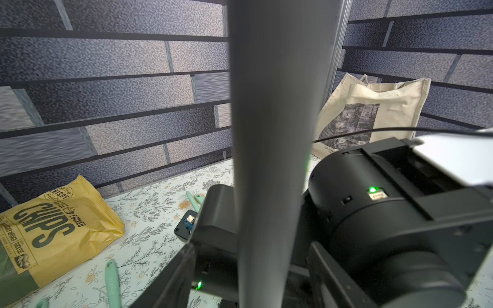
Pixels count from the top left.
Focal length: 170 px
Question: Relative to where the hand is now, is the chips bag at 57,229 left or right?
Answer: Left.

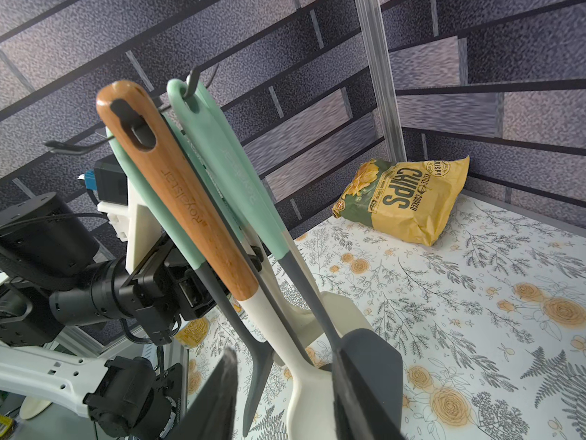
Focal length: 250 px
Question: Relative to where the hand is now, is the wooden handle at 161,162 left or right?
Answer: Left.

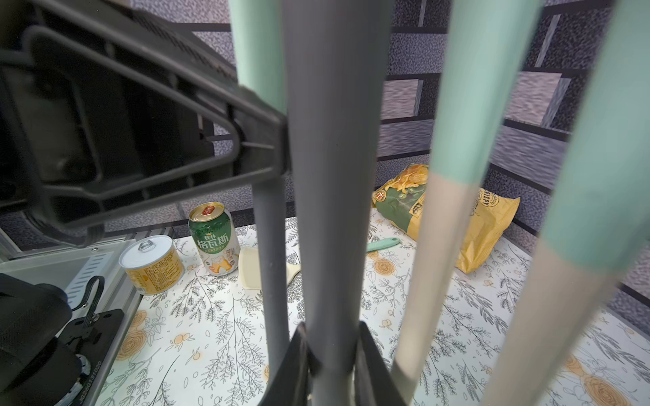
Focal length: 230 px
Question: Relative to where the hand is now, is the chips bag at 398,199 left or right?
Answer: Right.

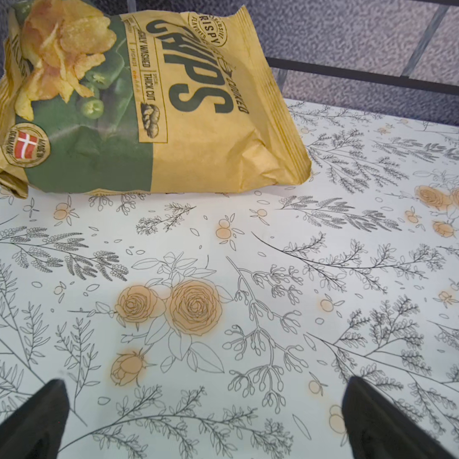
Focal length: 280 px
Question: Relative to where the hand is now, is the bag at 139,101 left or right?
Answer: Left.

